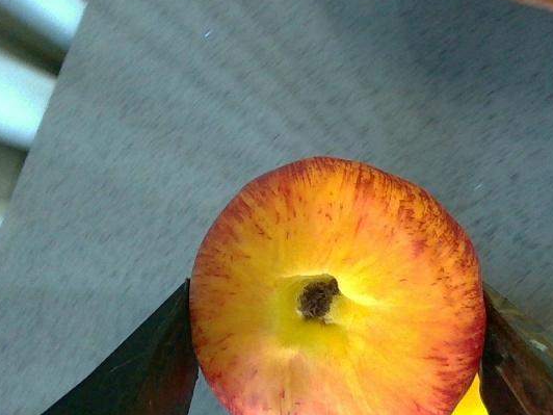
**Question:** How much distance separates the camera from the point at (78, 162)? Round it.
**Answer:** Roughly 0.35 meters.

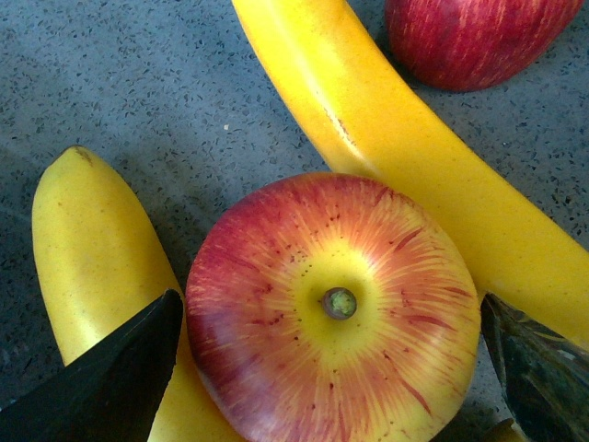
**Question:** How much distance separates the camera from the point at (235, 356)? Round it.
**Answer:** Roughly 0.08 meters.

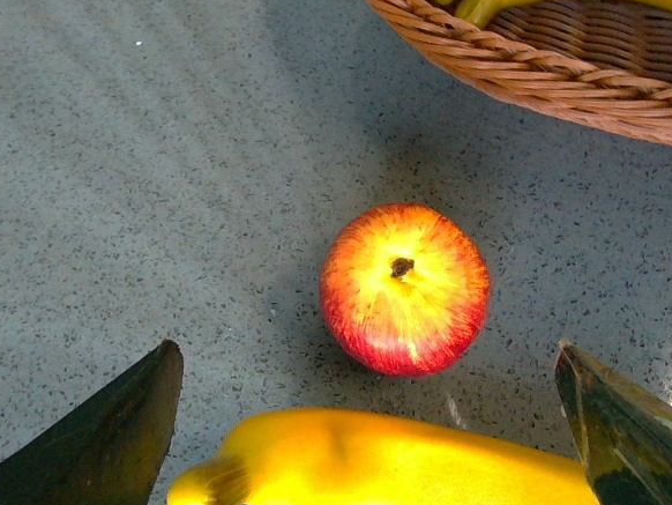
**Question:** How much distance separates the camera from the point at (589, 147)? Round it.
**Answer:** Roughly 0.24 meters.

